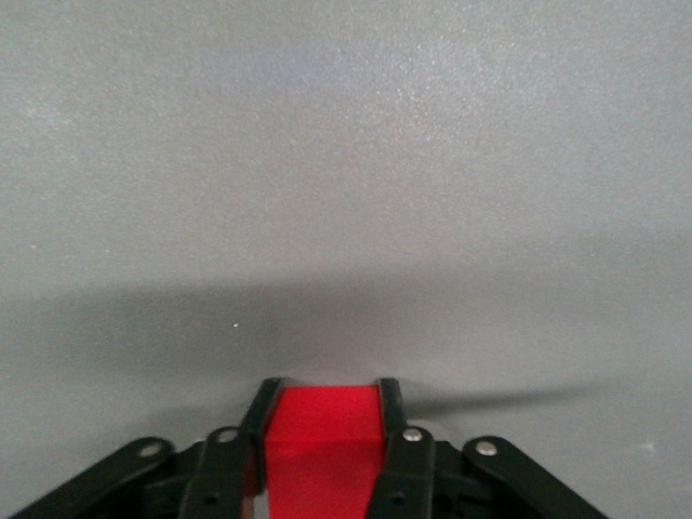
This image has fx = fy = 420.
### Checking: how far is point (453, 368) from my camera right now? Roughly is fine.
approx. 153 millimeters

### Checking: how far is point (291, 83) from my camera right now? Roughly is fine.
approx. 139 millimeters

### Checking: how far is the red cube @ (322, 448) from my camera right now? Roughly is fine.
approx. 121 millimeters

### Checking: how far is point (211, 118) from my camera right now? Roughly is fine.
approx. 140 millimeters

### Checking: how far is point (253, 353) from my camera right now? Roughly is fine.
approx. 151 millimeters

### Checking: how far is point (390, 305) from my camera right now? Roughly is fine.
approx. 150 millimeters

